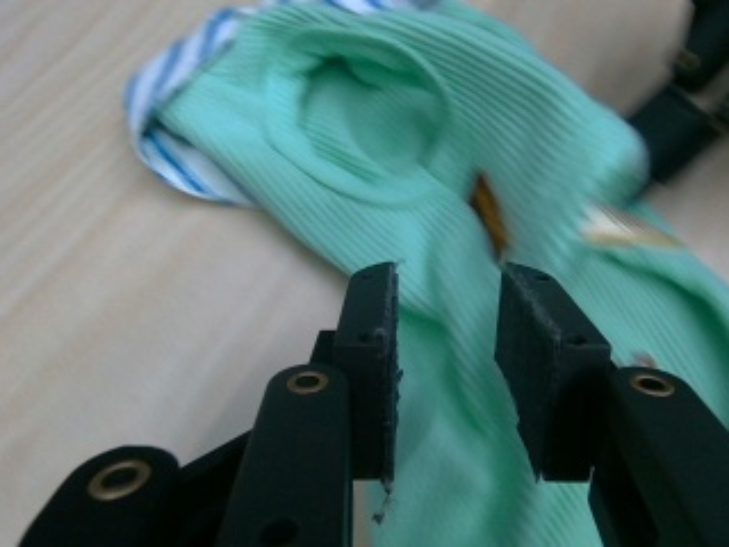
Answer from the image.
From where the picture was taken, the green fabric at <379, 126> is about 6.7 inches away.
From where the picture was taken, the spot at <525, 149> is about 5.1 inches away.
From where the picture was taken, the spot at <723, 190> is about 7.1 inches away.
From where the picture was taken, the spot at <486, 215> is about 5.7 inches away.
